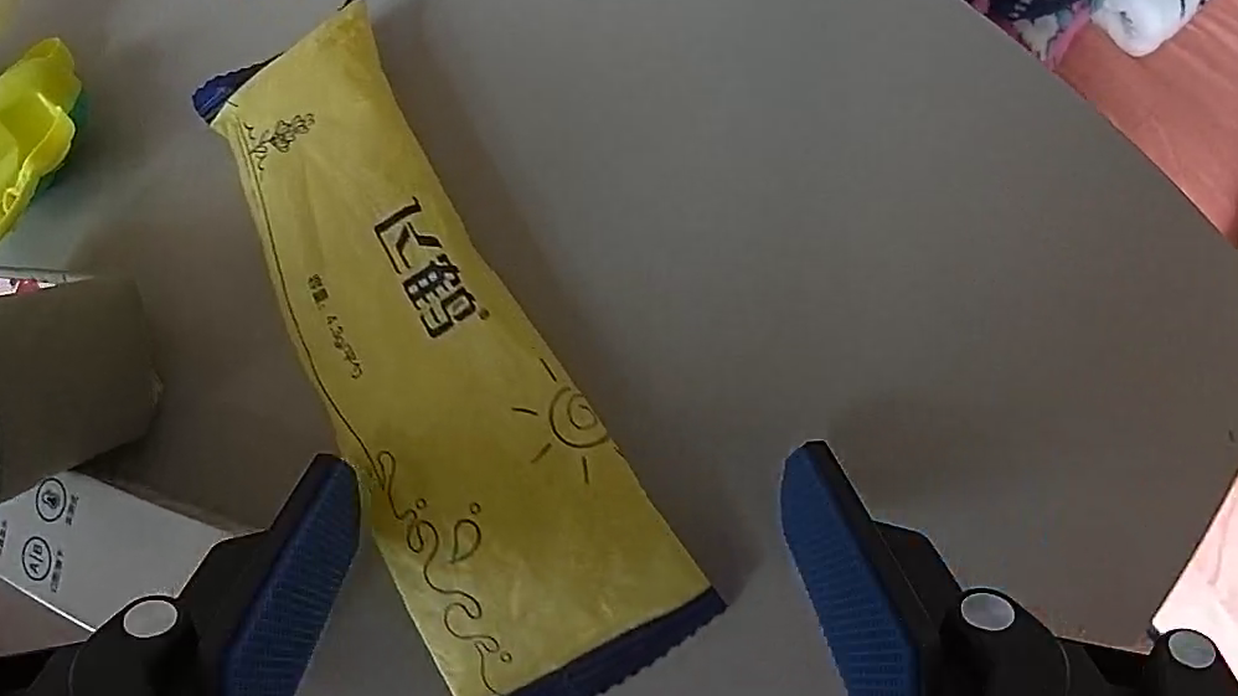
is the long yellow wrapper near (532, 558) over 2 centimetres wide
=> Yes
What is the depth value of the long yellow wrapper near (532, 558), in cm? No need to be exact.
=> 12
